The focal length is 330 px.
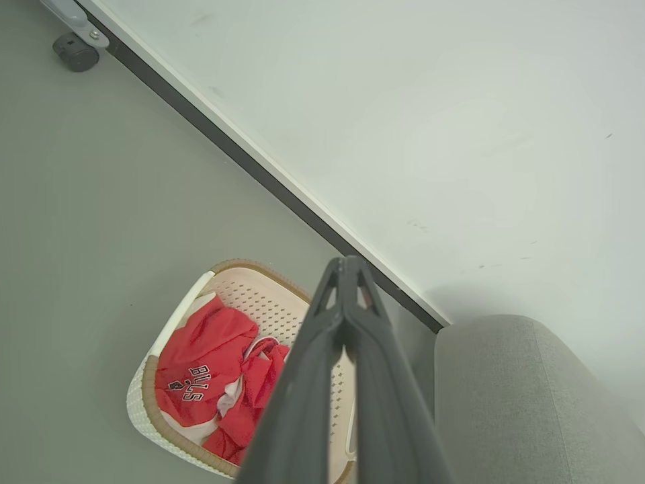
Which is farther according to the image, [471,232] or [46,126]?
[471,232]

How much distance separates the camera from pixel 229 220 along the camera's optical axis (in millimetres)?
650

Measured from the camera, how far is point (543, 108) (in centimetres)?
53.5

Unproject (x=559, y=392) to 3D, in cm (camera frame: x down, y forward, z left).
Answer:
(26.3, 52.3, -41.3)

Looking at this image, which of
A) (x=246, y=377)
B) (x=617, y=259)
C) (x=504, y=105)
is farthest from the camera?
(x=617, y=259)

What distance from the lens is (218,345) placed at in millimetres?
449

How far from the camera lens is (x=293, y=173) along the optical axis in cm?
72.1

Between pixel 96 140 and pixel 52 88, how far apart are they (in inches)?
4.10

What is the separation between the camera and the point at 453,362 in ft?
2.226

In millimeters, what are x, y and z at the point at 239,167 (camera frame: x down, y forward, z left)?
(-163, 734, 182)

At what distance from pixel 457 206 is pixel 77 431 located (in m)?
0.715

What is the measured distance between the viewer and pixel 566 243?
679 millimetres

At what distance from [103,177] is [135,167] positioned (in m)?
0.058

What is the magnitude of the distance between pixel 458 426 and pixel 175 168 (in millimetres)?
719

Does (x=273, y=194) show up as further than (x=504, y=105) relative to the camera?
Yes

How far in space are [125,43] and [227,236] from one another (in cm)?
39.7

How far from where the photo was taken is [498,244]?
2.351ft

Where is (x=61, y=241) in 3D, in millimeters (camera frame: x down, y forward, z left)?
(0, 445, 351)

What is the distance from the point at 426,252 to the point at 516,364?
0.304 metres

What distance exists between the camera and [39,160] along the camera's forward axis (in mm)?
472

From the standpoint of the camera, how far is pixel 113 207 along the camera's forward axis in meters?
0.512

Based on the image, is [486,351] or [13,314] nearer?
[13,314]

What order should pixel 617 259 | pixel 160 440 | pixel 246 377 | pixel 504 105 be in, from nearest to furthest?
pixel 160 440 → pixel 246 377 → pixel 504 105 → pixel 617 259
